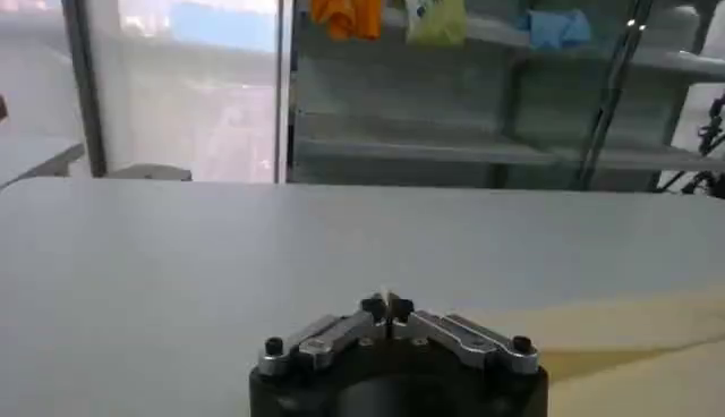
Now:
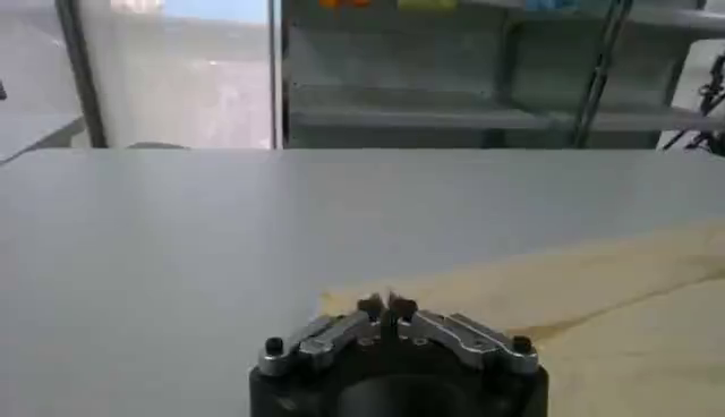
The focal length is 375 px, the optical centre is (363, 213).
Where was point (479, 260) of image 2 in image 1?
[506, 321]
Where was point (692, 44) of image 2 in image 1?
[691, 87]
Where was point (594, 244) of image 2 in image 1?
[626, 303]
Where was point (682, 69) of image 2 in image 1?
[681, 110]
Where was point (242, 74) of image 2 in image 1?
[247, 99]
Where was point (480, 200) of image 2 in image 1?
[499, 247]
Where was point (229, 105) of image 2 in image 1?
[232, 129]
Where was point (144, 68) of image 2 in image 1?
[149, 89]
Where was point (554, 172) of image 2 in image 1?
[571, 217]
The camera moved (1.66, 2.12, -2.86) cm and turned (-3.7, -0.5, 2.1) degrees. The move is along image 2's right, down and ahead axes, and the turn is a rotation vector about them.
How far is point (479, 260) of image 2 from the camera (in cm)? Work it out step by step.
Match in image 1: (506, 321)
Lens distortion: small
Without the rotation = (506, 321) rotated by (3.7, 0.5, -2.1) degrees = (511, 290)
Disparity in x = 511 - 479 = 32 px
Pixels from centre = 511 - 363 = 148 px
Depth = (focal length × move right - pixels from centre × move ahead) / disparity = (375 × 1.66 - 148 × (-2.86)) / 32 = (622.5 - (-423.28)) / 32 = 1045.78 / 32 = 32.7 cm
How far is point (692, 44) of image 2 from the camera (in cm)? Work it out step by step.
Match in image 1: (691, 87)
Lens distortion: small
Without the rotation = (691, 87) rotated by (3.7, 0.5, -2.1) degrees = (700, 46)
Disparity in x = 700 - 692 = 8 px, too small to triangulate
Depth ≈ 176.1 cm
